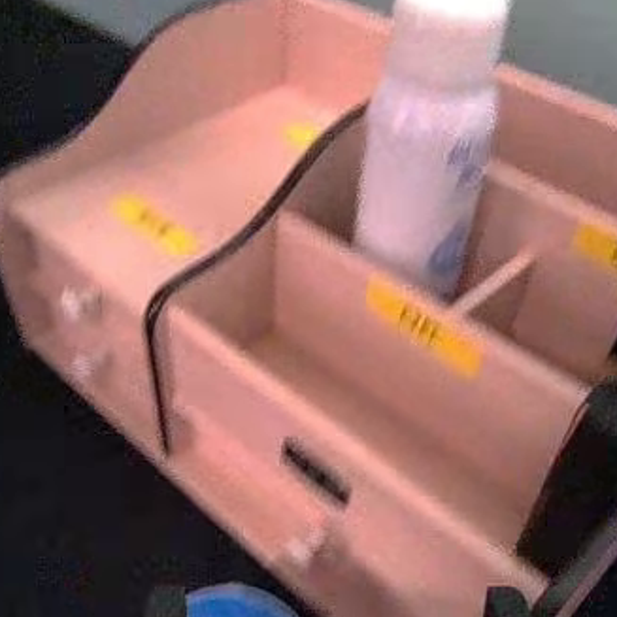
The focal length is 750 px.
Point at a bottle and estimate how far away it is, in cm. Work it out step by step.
Position in the image: (433, 112)
Edge pixels: (368, 111), (491, 140)
Size in the image = √((491 - 368)² + (140 - 111)²) = 126 px
True size ≈ 4.2 cm
Depth = focal length × true size / size in the image = 750 × 4.2 / 126 = 25.0 cm
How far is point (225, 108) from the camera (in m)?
0.39
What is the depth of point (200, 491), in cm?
31.8
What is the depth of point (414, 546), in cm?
22.7
